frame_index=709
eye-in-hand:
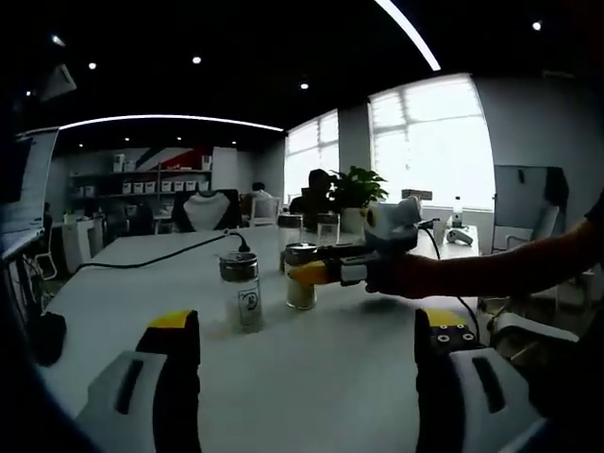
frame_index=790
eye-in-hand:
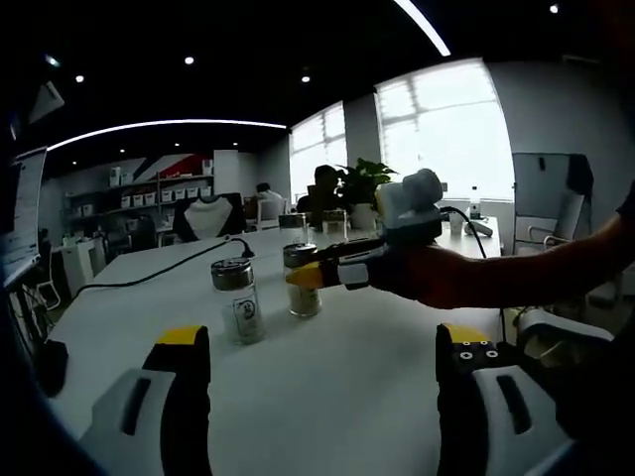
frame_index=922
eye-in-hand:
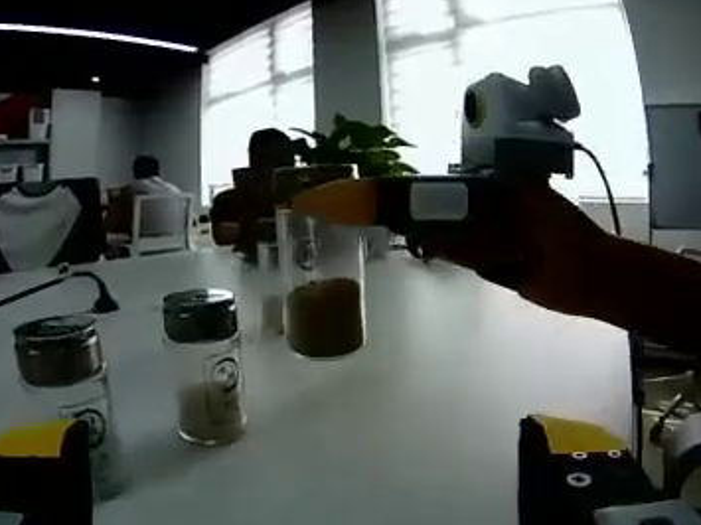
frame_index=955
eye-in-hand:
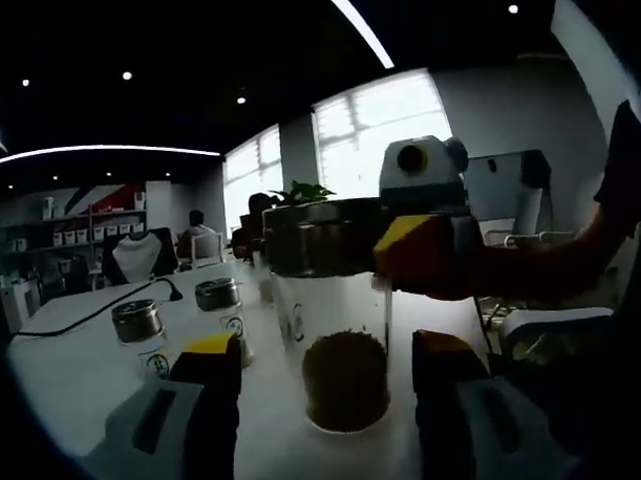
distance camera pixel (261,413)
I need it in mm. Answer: About 121mm.
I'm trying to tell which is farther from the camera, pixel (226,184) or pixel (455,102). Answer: Pixel (226,184).
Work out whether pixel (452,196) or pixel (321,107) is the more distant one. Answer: Pixel (321,107).
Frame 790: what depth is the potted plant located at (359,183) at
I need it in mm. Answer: About 998mm.
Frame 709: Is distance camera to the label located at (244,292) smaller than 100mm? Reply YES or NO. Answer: NO.
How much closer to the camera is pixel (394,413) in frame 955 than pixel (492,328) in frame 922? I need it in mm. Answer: 340mm.
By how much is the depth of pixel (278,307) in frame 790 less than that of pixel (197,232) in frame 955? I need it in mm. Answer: 2131mm.
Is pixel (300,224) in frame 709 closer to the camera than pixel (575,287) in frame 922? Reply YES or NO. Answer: NO.
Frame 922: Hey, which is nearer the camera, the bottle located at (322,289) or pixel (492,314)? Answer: The bottle located at (322,289).
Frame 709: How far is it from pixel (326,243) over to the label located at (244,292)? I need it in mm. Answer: About 301mm.
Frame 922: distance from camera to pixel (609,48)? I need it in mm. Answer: About 1805mm.
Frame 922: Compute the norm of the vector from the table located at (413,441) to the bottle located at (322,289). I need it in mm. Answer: About 108mm.
